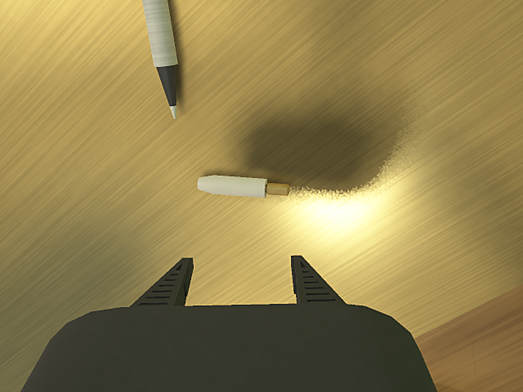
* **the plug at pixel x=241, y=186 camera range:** 21.6 cm
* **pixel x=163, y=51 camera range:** 19.7 cm
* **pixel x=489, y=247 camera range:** 21.7 cm
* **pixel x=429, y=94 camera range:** 19.6 cm
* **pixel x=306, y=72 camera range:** 20.1 cm
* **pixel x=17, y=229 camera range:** 25.7 cm
